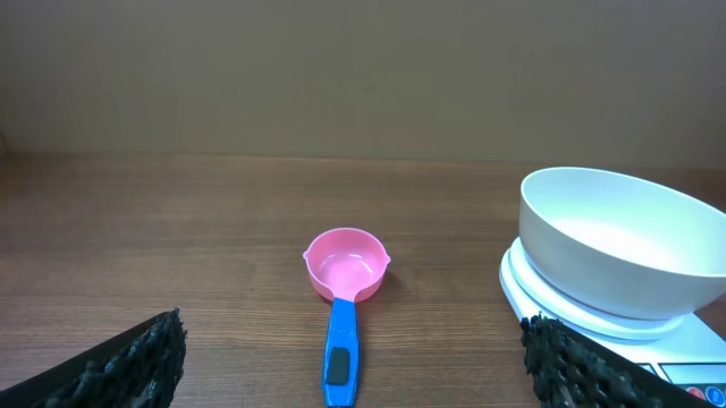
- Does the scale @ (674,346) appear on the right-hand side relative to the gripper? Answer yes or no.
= yes
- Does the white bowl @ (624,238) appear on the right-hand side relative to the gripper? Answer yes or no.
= yes
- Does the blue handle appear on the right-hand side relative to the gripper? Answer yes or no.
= no
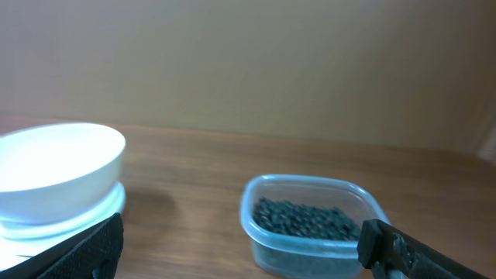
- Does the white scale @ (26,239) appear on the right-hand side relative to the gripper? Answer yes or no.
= no
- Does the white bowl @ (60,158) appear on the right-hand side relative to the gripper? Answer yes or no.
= no
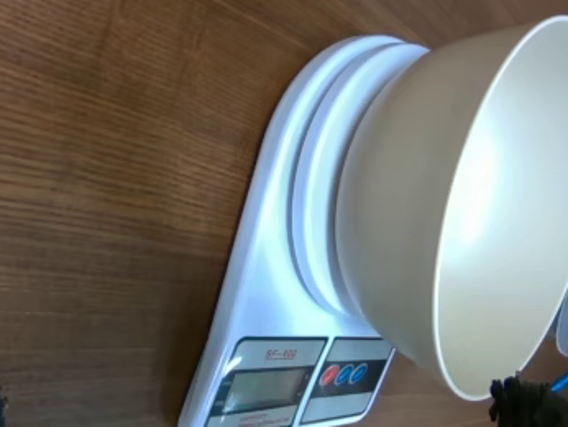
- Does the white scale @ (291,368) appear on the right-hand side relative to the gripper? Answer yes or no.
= yes
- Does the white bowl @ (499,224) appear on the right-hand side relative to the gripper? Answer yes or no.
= yes
